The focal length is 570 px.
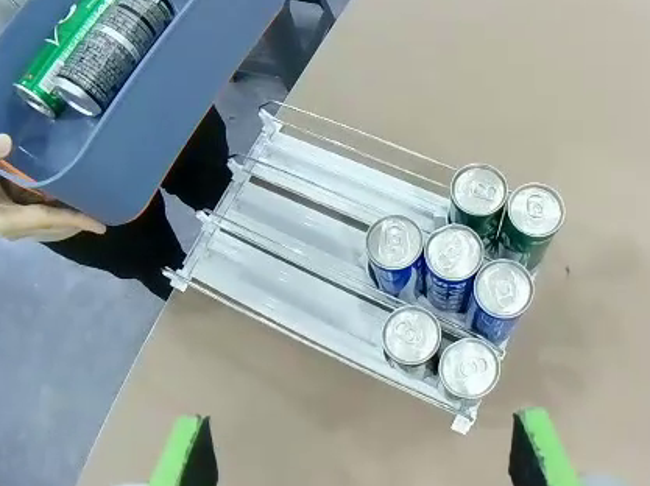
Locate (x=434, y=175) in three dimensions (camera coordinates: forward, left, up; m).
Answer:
(0.652, -0.128, 0.080)

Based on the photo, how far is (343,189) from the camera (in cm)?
66.0

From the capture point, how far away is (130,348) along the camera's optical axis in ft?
5.265

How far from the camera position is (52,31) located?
0.448 m

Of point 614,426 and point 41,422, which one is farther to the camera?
point 41,422

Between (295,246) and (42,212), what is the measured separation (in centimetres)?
30.9

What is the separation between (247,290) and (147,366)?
6.08 inches

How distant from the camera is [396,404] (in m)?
0.576

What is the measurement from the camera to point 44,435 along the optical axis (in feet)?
5.101

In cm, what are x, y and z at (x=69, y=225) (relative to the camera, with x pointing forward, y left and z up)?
(41.9, 20.5, 1.5)

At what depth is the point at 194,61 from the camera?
1.352 feet

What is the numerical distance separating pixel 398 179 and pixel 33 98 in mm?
407

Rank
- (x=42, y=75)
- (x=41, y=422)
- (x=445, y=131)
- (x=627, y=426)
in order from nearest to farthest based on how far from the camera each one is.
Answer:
1. (x=42, y=75)
2. (x=627, y=426)
3. (x=445, y=131)
4. (x=41, y=422)

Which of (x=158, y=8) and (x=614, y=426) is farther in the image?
(x=614, y=426)

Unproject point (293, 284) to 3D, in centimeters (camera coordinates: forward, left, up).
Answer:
(63.2, 3.5, -4.6)

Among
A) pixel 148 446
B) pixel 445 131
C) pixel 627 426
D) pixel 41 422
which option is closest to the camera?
pixel 627 426

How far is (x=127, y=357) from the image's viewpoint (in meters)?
1.596

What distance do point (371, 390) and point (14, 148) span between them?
433 millimetres

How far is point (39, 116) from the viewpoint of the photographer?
1.521ft

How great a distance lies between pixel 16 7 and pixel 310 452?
0.550 m

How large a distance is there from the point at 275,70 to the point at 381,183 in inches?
48.76

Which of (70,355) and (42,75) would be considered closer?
(42,75)

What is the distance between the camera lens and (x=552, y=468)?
0.360 feet
